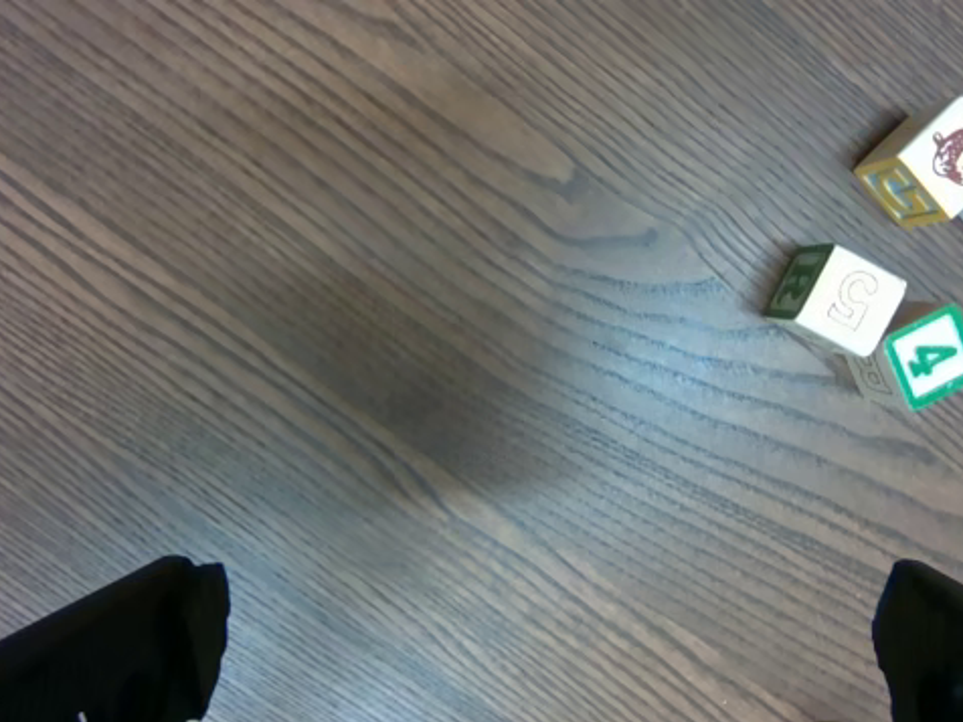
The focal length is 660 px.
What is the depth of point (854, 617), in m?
0.272
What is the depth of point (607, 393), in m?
0.256
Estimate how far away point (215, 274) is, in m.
0.242
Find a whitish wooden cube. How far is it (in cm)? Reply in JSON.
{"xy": [943, 152], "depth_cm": 22.2}
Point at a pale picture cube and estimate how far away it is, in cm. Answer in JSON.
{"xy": [836, 300], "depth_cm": 22.6}
